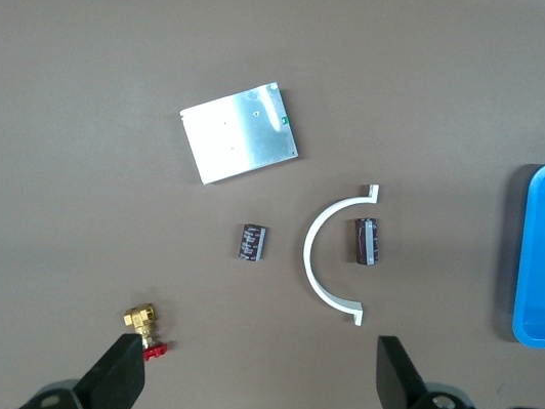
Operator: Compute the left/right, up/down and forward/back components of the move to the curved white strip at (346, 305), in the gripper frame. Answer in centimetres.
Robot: right 9.7 cm, down 11.2 cm and forward 38.9 cm
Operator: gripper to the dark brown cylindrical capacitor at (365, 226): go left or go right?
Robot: right
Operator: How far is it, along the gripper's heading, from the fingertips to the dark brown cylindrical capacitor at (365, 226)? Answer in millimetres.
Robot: 374 mm
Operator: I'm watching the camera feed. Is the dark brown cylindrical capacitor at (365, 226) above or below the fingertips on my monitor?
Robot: above
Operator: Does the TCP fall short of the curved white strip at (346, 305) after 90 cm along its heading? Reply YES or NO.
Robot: NO
